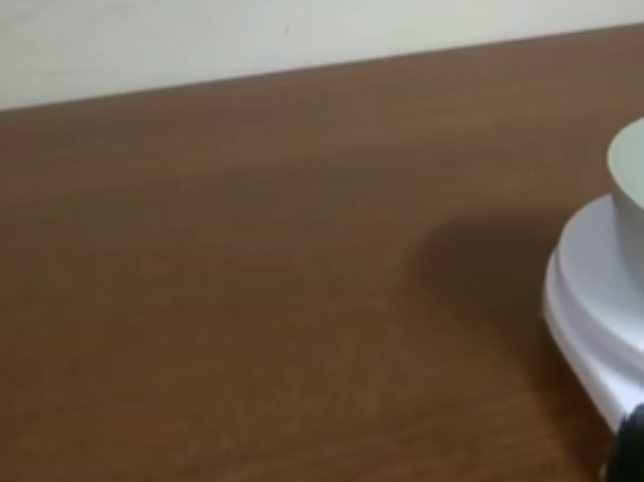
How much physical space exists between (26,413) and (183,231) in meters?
0.145

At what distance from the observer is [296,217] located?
1.453 ft

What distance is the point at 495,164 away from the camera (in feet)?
1.590

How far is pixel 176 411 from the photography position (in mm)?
325

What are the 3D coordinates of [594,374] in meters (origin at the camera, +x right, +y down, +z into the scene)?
(0.106, 0.052, 0.305)

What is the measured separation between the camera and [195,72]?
23.84 inches

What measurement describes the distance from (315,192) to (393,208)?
0.051 metres

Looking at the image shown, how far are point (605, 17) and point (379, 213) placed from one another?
0.359m

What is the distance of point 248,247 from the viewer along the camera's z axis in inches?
16.56

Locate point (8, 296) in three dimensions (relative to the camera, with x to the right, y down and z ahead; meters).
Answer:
(-0.168, 0.029, 0.392)

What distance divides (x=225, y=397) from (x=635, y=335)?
0.169m

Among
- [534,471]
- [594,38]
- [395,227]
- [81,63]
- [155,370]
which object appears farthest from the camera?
[594,38]

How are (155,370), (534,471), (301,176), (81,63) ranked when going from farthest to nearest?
(81,63), (301,176), (155,370), (534,471)

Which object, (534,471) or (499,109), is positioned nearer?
(534,471)

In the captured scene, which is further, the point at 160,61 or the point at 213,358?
the point at 160,61

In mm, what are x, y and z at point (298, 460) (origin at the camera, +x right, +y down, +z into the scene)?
(-10, 86, 304)

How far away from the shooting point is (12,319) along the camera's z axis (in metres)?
0.377

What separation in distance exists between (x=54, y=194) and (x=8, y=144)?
0.308ft

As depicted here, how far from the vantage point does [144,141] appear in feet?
1.729

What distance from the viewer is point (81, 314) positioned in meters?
0.379

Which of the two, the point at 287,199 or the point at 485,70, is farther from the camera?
the point at 485,70

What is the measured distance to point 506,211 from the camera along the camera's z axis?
44.2 cm

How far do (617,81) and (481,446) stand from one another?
37.5 centimetres
